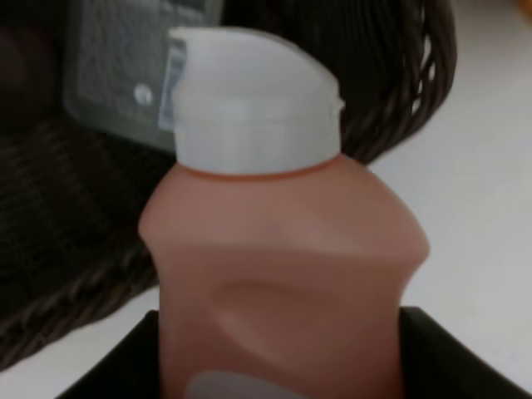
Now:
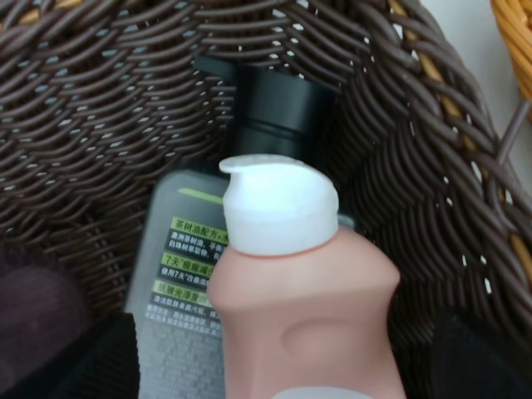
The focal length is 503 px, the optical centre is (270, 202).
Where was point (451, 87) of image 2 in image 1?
out of view
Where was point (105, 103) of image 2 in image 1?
out of view
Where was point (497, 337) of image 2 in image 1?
on the gripper
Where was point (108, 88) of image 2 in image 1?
out of view
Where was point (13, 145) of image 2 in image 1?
out of view
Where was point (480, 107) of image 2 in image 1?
out of view
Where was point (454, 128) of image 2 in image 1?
out of view
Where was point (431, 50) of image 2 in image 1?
out of view
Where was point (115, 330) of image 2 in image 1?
on the gripper
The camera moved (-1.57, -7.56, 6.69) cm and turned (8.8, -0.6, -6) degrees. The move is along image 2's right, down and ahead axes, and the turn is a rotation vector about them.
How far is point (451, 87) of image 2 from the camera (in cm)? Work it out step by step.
Match in image 1: out of view, so can't triangulate
Depth by eye ~ 13.2 cm
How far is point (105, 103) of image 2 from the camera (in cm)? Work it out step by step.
Match in image 1: out of view, so can't triangulate
Depth by eye ~ 17.5 cm
